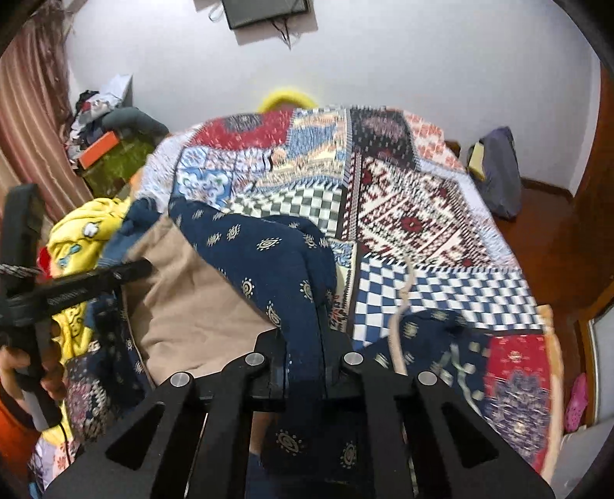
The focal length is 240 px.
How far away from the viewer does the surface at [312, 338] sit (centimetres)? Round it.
Roughly 9 centimetres.

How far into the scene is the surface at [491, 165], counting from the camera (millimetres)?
874 millimetres.

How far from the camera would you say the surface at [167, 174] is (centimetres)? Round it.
Roughly 44 centimetres from the viewpoint.

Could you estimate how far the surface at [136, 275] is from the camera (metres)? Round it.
Estimated at 0.16 metres.

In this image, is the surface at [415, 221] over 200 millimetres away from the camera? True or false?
True

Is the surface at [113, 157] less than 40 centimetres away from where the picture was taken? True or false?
False

